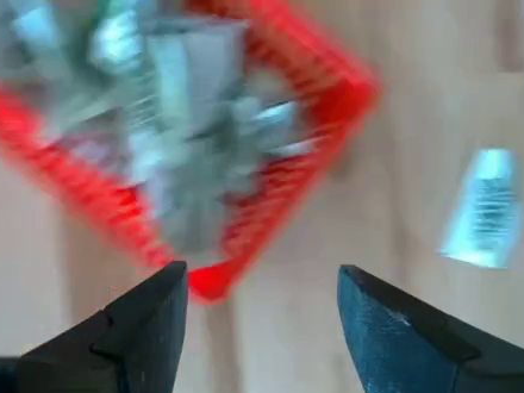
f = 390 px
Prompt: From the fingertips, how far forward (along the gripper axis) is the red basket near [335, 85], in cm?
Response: About 8.1 cm.

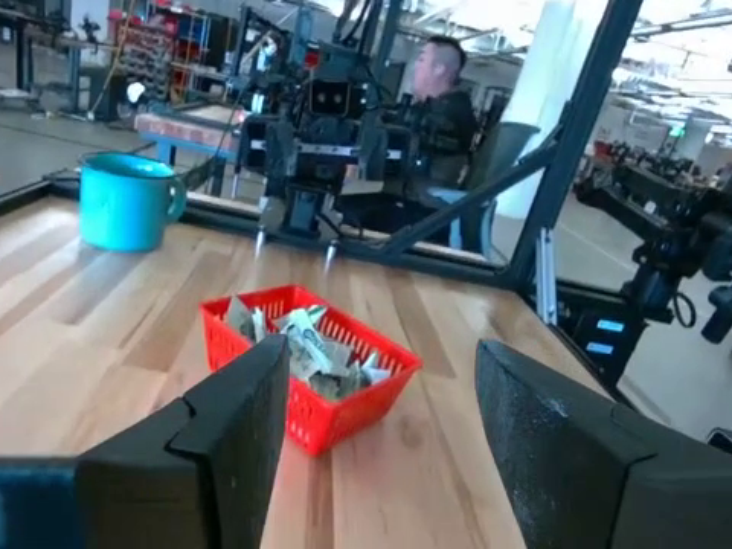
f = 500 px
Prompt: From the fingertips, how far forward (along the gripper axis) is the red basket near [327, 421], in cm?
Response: About 17.8 cm.

